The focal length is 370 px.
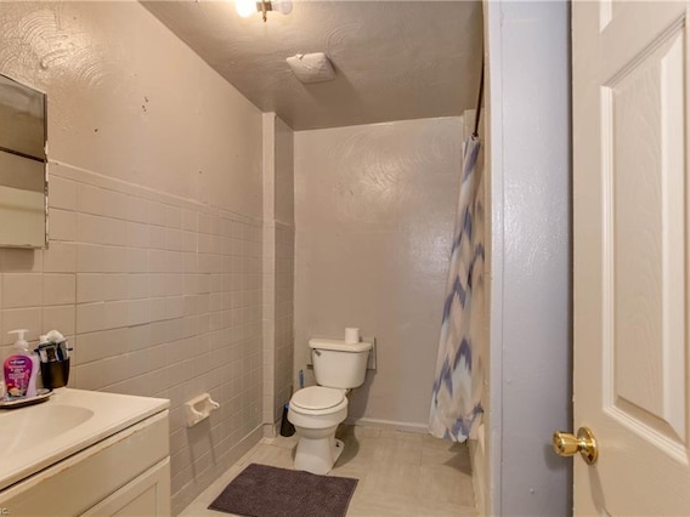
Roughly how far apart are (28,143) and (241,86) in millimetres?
1339

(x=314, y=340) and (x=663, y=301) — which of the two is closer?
(x=663, y=301)

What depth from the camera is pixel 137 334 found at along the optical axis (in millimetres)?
1560

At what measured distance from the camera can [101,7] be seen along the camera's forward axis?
1402 millimetres

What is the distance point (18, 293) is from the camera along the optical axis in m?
1.13

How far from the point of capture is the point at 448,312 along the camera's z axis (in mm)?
1921

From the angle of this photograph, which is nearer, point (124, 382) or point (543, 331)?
point (543, 331)

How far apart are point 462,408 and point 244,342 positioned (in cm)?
133

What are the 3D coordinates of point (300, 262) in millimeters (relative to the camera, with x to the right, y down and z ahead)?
(-343, 34, 2882)

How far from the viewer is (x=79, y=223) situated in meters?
1.33

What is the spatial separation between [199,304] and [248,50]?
4.32 feet

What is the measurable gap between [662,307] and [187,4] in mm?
1908

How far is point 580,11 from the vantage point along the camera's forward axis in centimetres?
67

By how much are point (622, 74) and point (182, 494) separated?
220cm

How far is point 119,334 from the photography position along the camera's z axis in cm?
148

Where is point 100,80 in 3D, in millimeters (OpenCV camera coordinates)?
(-914, -666, 1404)

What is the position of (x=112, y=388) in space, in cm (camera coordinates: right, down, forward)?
(-89, 50, 143)

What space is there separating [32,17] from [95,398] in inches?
46.8

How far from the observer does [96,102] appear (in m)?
1.39

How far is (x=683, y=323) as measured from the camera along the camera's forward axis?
0.43 m

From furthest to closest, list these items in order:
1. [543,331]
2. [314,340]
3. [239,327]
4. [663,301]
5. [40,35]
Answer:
1. [314,340]
2. [239,327]
3. [40,35]
4. [543,331]
5. [663,301]

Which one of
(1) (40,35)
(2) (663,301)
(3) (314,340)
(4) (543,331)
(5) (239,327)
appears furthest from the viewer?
(3) (314,340)

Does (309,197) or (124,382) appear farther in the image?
(309,197)
